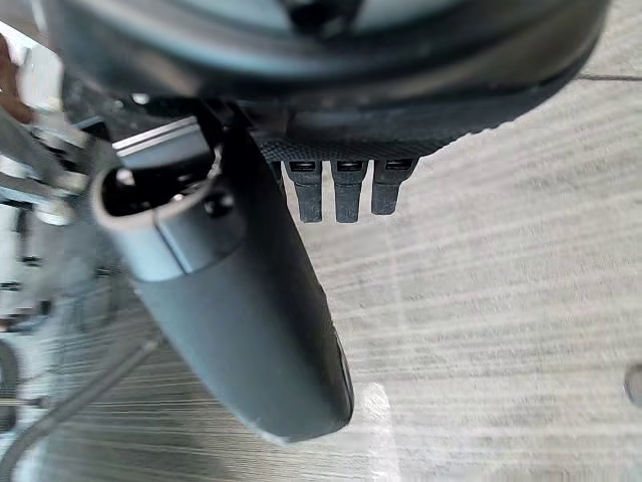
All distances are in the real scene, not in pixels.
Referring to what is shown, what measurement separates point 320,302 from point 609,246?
0.60 m

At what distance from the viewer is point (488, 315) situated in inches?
21.46

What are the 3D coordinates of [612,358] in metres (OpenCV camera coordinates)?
(0.429, 0.169, 0.446)

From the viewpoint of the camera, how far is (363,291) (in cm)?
67.9

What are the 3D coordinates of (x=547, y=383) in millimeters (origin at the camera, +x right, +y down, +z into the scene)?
(355, 219, 483)

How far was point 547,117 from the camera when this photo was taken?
55.6 cm

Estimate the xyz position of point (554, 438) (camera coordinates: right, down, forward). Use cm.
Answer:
(35.4, 29.8, 46.3)

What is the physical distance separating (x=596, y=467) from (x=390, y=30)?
0.65m

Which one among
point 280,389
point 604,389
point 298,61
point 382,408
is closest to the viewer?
point 298,61

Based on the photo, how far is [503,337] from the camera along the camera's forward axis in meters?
0.53

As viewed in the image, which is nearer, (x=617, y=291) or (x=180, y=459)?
(x=617, y=291)

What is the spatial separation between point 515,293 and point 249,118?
1.953 feet

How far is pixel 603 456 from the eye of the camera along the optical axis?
1.404 ft

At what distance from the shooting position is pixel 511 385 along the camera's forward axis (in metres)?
0.51

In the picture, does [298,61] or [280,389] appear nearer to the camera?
[298,61]

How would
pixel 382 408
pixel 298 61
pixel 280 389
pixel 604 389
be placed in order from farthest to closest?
pixel 382 408 > pixel 604 389 > pixel 280 389 > pixel 298 61

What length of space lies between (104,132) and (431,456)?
26.40 inches

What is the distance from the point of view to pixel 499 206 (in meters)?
0.57

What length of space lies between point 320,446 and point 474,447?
1.015ft

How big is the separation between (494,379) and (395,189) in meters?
0.52

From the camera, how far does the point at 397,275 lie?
64.6 cm

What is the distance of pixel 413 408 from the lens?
0.57m
